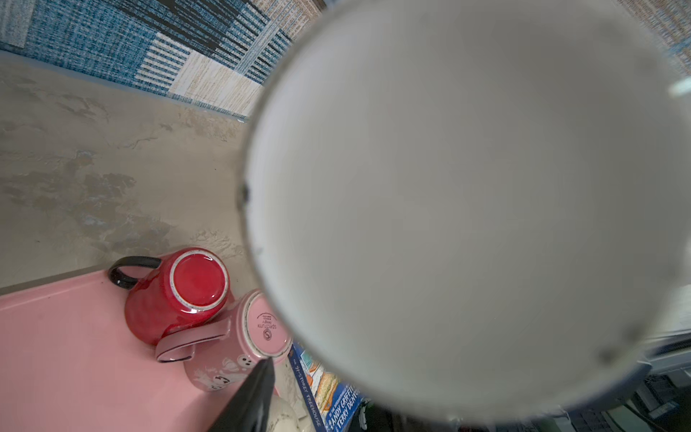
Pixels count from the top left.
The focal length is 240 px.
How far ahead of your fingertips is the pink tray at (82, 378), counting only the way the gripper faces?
83 millimeters.
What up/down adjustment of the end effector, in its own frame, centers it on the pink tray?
Down 158 millimeters.
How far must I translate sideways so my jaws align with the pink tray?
Left 241 millimeters.
